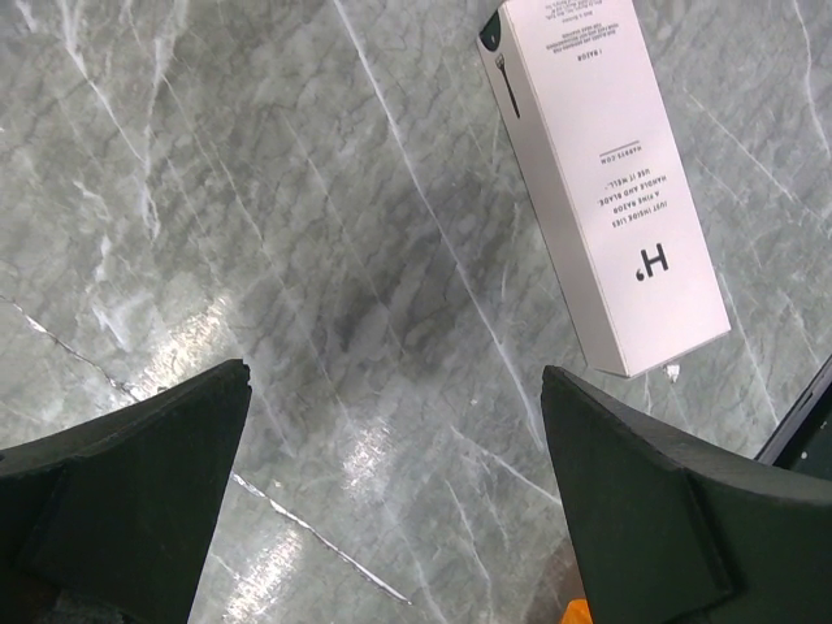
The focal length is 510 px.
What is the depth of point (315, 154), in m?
0.221
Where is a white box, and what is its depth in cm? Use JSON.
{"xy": [567, 61], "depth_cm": 20.6}
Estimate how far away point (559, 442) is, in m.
0.131
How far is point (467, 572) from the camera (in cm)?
24.5
